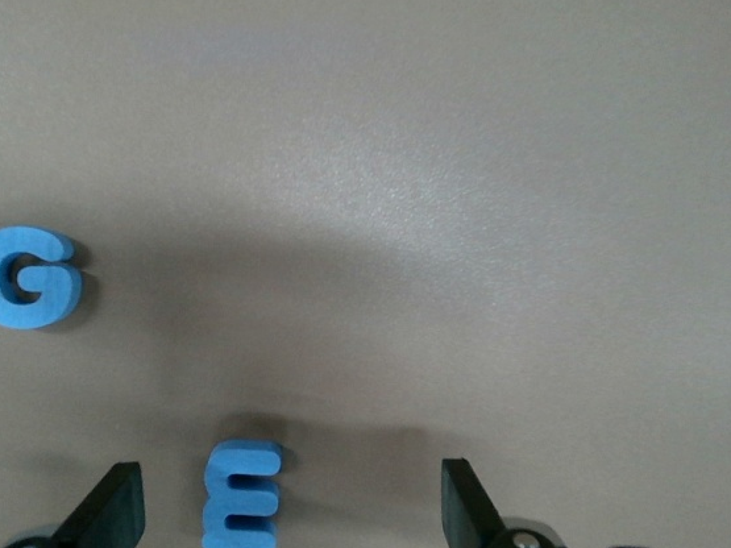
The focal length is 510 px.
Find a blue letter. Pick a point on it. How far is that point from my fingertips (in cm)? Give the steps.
Where the fingertips would meet: pixel (293, 469), depth: about 16.4 cm
Blue letter: pixel (55, 281), depth: about 15.3 cm
Ahead = object depth - fingertip depth = 15.3 - 16.4 = -1.1 cm
Right of the fingertips: about -7.1 cm
Down from the fingertips: about -6.1 cm
Straight-line distance = sqrt(ahead^2 + right^2 + down^2) = sqrt((-1.1)^2 + (-7.1)^2 + (-6.1)^2) = 9.4 cm
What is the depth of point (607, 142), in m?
0.17
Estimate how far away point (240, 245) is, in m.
0.16
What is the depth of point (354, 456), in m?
0.17
